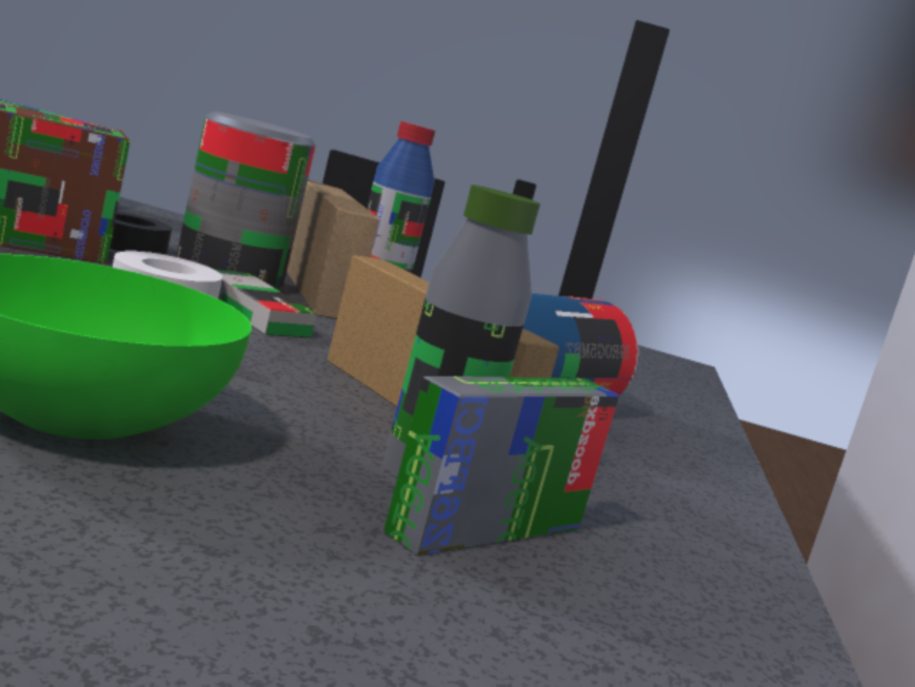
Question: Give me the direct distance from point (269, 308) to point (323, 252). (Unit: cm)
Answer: Approx. 10 cm

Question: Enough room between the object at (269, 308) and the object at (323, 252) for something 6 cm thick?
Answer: No

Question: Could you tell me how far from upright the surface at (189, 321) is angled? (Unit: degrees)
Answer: Approx. 11 deg

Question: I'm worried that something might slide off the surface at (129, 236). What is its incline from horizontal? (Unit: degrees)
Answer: Approx. 90 deg

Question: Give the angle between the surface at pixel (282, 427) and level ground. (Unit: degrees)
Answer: Approx. 0 deg

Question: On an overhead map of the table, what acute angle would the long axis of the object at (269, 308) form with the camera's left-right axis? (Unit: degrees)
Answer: Approx. 52 deg

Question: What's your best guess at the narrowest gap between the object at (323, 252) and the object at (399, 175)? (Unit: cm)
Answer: Approx. 5 cm

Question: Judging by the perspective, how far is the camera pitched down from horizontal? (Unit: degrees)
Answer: Approx. 12 deg

